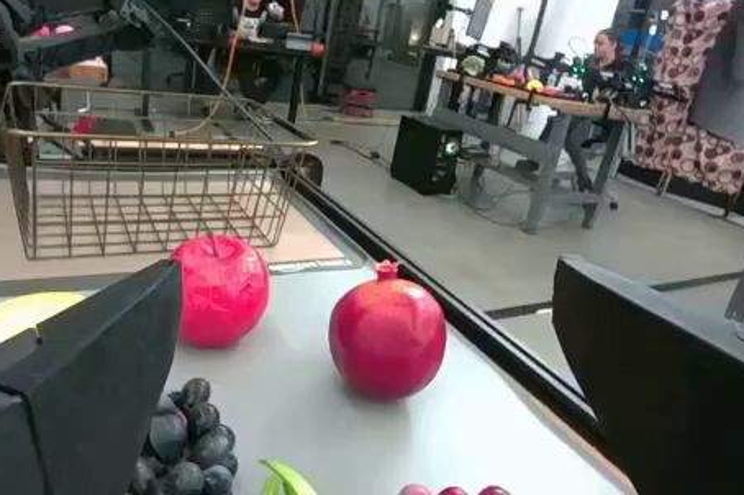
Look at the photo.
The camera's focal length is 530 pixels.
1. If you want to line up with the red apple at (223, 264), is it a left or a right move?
left
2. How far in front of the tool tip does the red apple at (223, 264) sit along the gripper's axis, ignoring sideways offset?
0.243 meters
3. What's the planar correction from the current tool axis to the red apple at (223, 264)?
0.086 meters left, then 0.126 meters down
